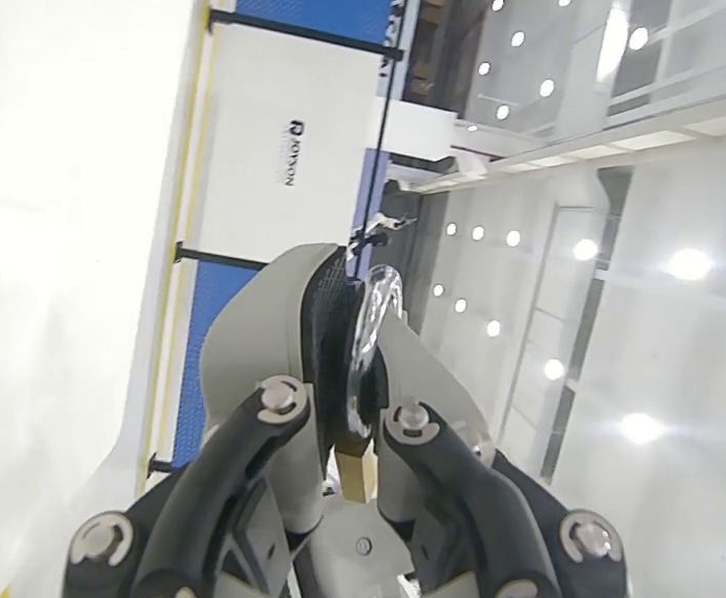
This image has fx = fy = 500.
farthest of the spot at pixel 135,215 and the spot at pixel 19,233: the spot at pixel 135,215
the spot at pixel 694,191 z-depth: 6.48 meters
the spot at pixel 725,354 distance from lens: 5.97 meters
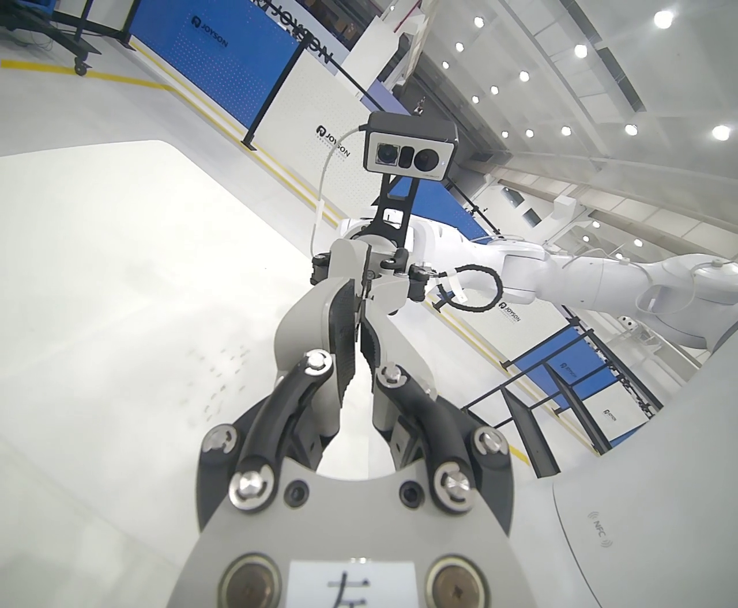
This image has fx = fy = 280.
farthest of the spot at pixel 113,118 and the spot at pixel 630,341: the spot at pixel 630,341
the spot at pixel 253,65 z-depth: 2.43 meters
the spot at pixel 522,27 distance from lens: 4.34 meters
